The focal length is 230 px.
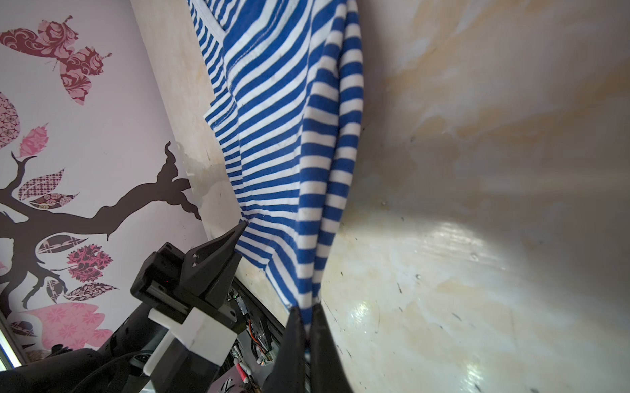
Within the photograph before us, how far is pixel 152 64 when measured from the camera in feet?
1.738

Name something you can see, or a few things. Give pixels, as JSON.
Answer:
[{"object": "striped hem", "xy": [318, 205]}]

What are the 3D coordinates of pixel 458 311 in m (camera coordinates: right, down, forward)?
(0.067, 0.050, 0.110)

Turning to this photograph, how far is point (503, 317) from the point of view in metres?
0.096

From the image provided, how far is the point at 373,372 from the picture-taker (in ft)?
0.603

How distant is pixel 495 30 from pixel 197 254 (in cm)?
28.1

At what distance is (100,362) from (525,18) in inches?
12.95

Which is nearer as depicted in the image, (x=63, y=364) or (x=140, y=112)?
(x=63, y=364)

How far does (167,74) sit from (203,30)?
0.976ft

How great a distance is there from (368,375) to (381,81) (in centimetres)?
20.6

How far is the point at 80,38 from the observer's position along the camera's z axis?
20.16 inches

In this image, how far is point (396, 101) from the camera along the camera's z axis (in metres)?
0.100

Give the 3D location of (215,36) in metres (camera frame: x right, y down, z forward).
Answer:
(-0.088, -0.133, 0.193)

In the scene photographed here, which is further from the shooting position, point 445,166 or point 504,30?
point 445,166

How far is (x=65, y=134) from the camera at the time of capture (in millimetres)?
509

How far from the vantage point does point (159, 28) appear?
384 millimetres

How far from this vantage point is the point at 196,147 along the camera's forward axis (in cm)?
42.8

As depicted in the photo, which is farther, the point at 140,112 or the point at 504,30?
the point at 140,112
